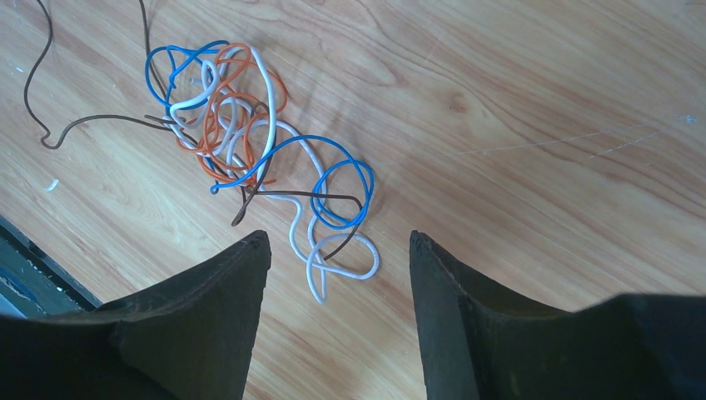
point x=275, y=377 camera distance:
0.301 m
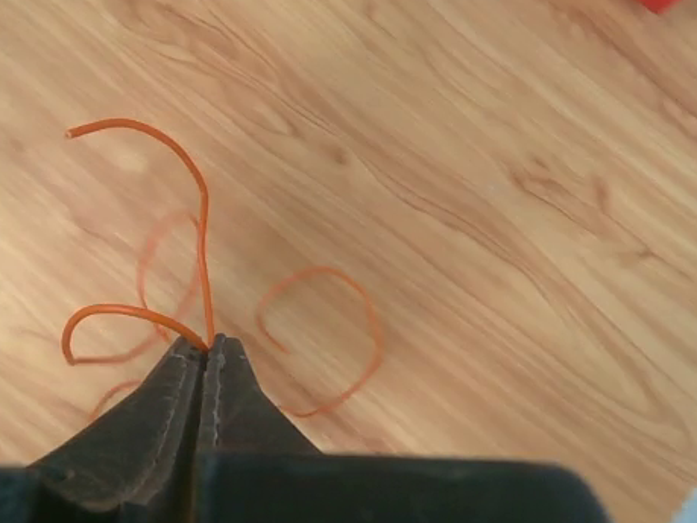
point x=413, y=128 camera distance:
0.371 m
